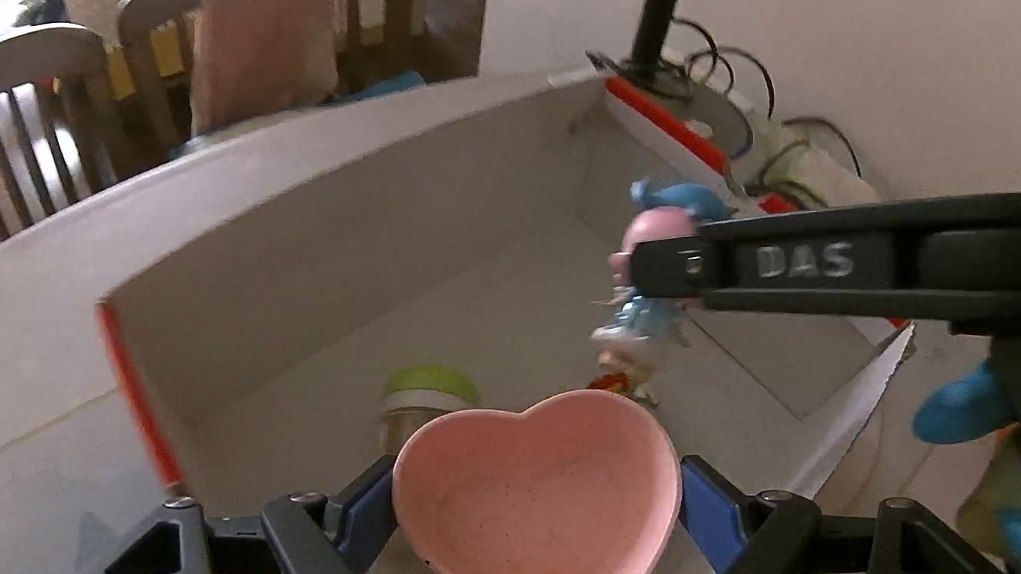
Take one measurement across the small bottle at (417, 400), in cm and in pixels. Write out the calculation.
Physical size ~ 4.2 cm
Endpoints: (381, 423), (463, 372)
Apparent size = sqrt((463 - 381)**2 + (423 - 372)**2) = 97 px
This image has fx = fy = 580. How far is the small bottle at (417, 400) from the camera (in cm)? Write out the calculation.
Depth = focal length * physical size / apparent size = 580 * 4.2 / 97 = 25.1 cm
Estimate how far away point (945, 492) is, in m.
0.293
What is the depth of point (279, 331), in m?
0.255
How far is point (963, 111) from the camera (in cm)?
38.0
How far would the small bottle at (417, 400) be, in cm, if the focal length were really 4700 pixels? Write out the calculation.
Depth = focal length * physical size / apparent size = 4700 * 4.2 / 97 = 203.5 cm
